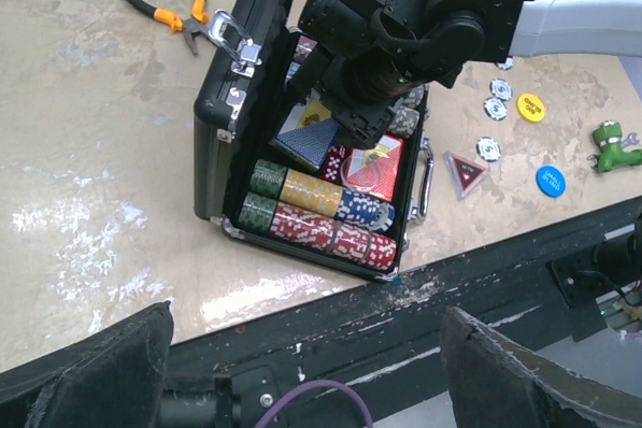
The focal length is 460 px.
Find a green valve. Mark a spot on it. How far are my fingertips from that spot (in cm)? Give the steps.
Where the fingertips would meet: pixel (306, 313), depth ≈ 14.8 cm
Green valve: pixel (614, 157), depth ≈ 72.8 cm
Ahead = object depth - fingertip depth = 72.8 - 14.8 = 58.0 cm
Right of the fingertips ≈ 45.8 cm
Down from the fingertips ≈ -15.1 cm
Total distance = √(ahead² + right² + down²) = √(58.0² + 45.8² + (-15.1)²) = 75.4 cm
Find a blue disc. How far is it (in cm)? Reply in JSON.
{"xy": [551, 180], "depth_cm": 69.9}
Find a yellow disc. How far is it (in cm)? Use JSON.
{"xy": [531, 109], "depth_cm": 73.3}
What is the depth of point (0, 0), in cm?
53.1
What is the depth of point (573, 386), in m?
0.083
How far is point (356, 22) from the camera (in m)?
0.350
